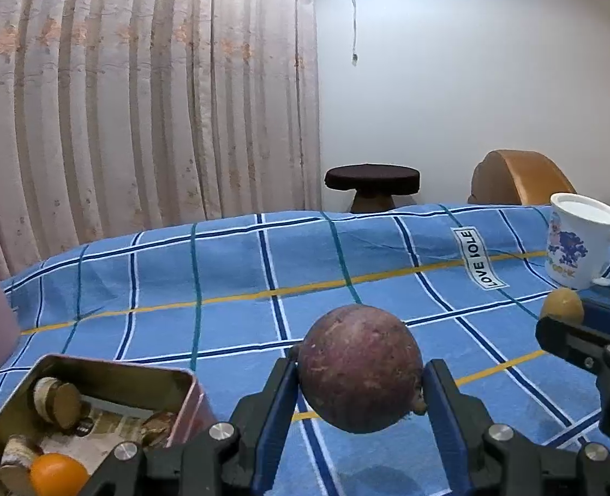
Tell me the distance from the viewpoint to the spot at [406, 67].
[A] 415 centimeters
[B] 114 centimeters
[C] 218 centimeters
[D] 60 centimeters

[C] 218 centimeters

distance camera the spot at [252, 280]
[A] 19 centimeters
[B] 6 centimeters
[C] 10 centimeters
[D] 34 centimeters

[D] 34 centimeters

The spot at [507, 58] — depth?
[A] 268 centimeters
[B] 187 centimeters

[B] 187 centimeters

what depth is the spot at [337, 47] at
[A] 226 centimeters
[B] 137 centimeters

[A] 226 centimeters

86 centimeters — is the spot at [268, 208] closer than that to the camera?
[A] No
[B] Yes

[A] No

